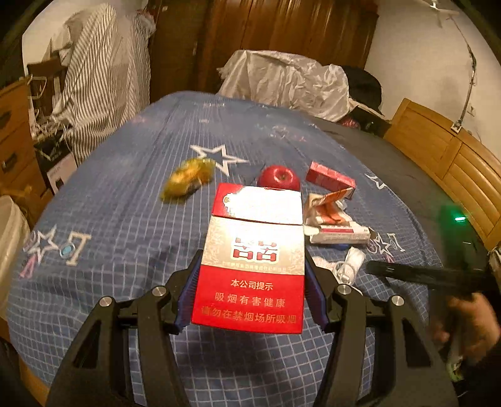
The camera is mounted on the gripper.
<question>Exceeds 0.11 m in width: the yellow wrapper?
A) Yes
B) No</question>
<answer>B</answer>
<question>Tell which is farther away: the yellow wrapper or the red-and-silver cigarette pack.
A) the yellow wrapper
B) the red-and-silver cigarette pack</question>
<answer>A</answer>
